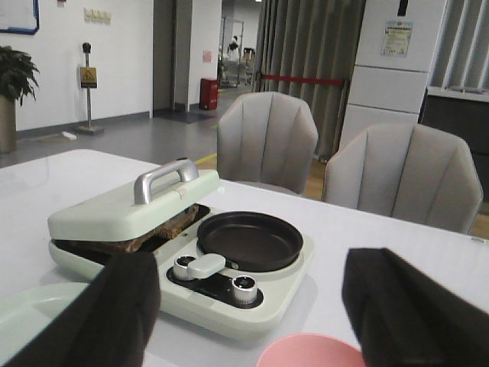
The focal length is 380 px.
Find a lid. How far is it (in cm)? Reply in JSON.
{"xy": [109, 217], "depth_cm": 48.6}
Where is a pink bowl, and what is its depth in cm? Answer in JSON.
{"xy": [301, 349], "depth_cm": 40.6}
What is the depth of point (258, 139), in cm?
189.3
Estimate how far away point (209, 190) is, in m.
0.636
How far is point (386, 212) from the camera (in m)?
1.335
